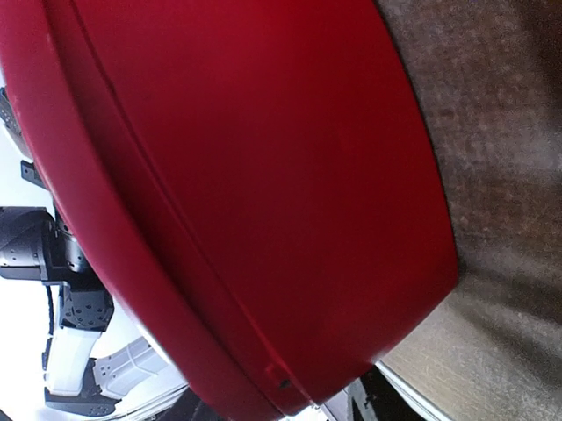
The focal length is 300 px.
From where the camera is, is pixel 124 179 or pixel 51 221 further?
pixel 51 221

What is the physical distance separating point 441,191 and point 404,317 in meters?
0.03

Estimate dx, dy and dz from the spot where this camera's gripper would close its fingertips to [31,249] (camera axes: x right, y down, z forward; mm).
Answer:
(-231, -18, 107)

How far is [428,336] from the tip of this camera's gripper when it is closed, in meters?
0.06

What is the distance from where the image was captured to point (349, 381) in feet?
0.22

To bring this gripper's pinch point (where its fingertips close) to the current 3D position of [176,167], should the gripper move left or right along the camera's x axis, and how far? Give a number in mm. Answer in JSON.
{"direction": "left", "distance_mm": 18}

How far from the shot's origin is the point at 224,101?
4.4 centimetres

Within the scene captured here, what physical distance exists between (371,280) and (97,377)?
1.592 ft

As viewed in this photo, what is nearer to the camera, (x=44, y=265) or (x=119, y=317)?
(x=44, y=265)

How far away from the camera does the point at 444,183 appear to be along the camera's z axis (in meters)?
0.06

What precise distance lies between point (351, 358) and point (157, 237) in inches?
2.03

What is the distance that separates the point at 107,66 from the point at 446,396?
18.1 centimetres

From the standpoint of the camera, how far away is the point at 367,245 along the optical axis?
5.8 cm

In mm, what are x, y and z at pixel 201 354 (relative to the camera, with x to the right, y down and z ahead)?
(-16, 28, 51)

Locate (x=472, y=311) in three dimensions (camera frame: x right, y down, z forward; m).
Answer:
(0.057, 0.032, 0.075)

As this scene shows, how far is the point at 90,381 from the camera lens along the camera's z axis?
0.34 m

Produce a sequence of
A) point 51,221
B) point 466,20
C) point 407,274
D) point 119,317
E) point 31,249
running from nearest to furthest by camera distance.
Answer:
point 466,20 < point 407,274 < point 31,249 < point 51,221 < point 119,317

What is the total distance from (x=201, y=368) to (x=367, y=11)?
7.7 centimetres

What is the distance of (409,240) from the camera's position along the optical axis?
2.47 inches

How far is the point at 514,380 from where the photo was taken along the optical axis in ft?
0.21

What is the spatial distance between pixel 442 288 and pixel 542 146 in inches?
1.87

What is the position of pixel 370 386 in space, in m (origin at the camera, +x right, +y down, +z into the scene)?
(0.023, 0.049, 0.070)

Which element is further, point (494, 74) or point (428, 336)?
point (428, 336)

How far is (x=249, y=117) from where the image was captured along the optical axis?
0.149 feet

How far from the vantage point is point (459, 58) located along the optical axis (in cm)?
4.2

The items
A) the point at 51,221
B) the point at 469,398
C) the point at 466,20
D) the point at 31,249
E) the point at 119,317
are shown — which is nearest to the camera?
the point at 466,20

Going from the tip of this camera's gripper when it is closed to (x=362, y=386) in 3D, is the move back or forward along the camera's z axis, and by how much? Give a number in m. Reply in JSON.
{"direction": "back", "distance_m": 0.019}
